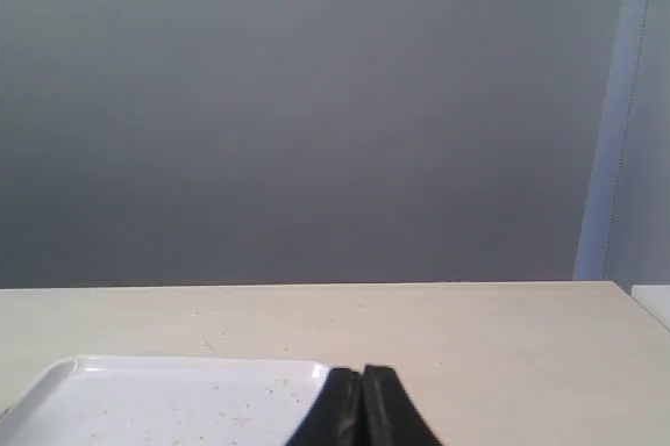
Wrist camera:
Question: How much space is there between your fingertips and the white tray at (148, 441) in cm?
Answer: 37.9 centimeters

